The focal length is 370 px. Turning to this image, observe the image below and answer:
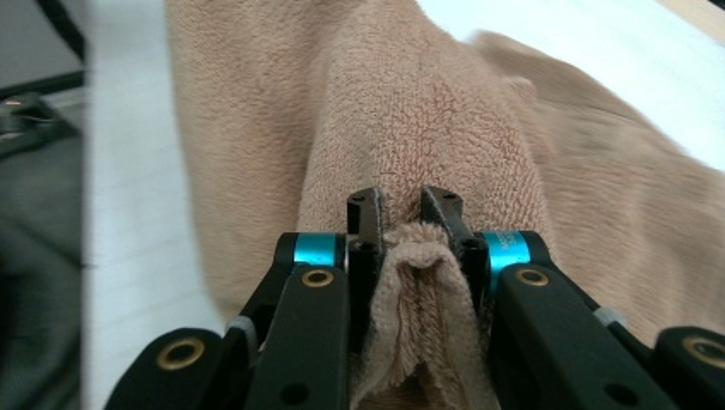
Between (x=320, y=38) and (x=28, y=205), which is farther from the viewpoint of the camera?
(x=28, y=205)

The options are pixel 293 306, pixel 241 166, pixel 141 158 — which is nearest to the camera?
pixel 293 306

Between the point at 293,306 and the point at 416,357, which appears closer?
the point at 293,306

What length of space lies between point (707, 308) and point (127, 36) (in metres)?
0.475

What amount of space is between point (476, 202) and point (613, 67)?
246 mm

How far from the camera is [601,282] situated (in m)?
0.191

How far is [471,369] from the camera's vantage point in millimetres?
79

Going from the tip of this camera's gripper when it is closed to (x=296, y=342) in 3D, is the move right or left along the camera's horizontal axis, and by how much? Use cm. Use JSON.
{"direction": "left", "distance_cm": 1.9}

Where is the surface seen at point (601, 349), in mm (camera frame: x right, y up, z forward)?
(35, -21, 53)

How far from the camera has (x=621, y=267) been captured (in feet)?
0.643

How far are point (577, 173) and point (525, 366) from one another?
0.193m

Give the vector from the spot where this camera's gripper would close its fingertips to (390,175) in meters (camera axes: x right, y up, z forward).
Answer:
(0.001, 0.019, 0.016)

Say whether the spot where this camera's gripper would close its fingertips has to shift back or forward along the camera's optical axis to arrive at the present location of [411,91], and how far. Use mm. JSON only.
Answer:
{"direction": "forward", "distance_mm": 38}

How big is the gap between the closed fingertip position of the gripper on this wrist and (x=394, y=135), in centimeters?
4.2

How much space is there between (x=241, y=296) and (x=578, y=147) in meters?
0.217

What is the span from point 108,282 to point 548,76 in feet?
1.068

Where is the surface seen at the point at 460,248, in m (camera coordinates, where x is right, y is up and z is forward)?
(0.022, -0.010, 0.083)

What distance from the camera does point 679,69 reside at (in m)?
0.281

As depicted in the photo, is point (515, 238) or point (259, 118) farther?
point (259, 118)

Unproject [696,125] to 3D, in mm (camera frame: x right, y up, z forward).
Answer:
(236, 57, 259)

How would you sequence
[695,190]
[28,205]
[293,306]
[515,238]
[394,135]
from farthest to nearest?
[28,205] > [695,190] > [394,135] > [515,238] > [293,306]

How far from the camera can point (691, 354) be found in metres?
0.055

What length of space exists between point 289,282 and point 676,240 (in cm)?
23.4

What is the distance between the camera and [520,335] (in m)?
0.062

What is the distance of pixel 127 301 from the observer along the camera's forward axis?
210mm

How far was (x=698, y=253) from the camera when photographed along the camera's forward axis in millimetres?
202

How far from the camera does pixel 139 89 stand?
0.303 metres
